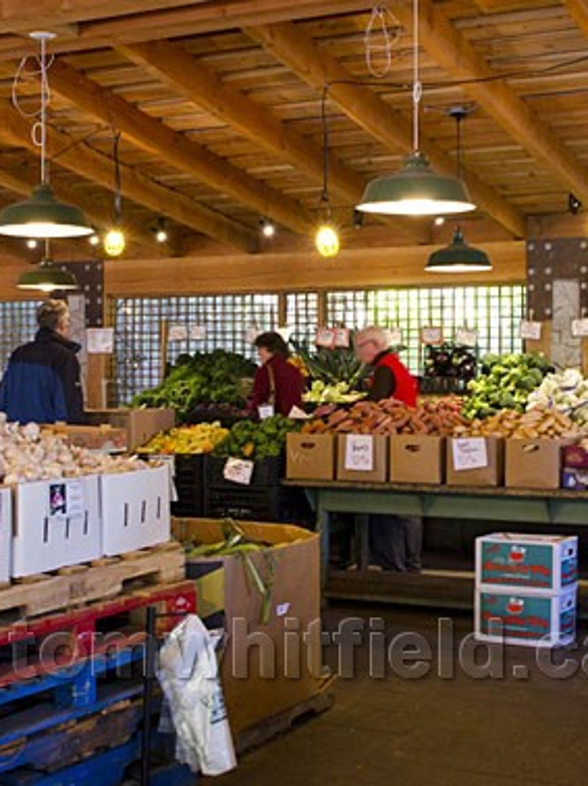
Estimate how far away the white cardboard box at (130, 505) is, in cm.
455.1
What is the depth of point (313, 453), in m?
7.930
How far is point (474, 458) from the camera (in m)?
7.406
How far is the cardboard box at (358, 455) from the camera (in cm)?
773.4
